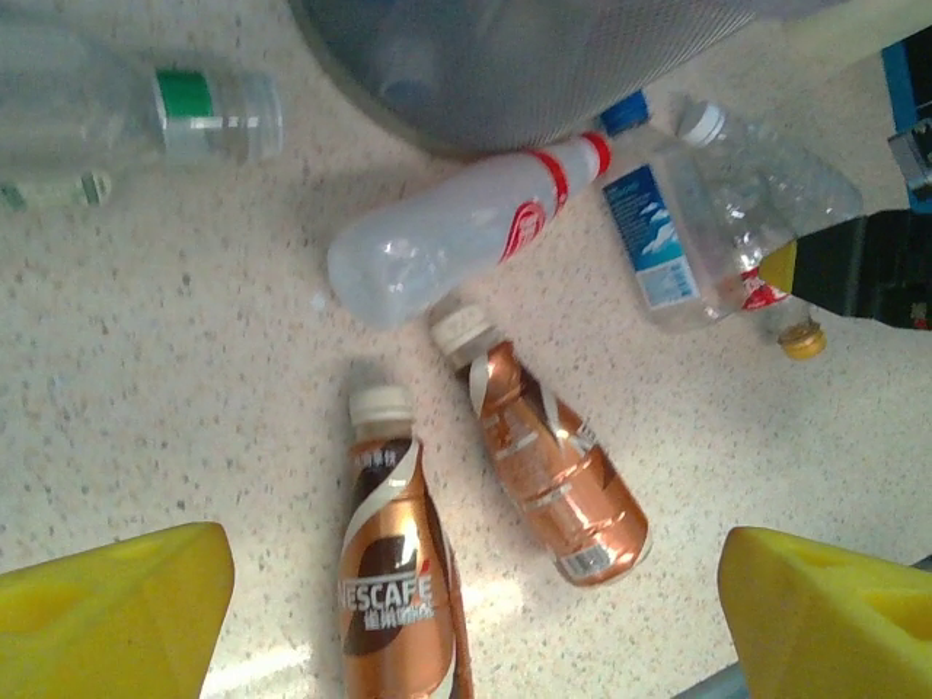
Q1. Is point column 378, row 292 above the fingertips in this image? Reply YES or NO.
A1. YES

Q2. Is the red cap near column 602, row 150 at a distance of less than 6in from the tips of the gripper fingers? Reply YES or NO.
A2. NO

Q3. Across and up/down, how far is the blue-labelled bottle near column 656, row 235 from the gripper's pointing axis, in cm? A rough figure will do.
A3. right 11cm / down 3cm

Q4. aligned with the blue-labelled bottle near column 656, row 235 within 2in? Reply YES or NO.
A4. NO

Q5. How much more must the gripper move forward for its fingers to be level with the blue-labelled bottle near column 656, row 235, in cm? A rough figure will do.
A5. 29cm

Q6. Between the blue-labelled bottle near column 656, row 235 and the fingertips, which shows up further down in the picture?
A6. the fingertips

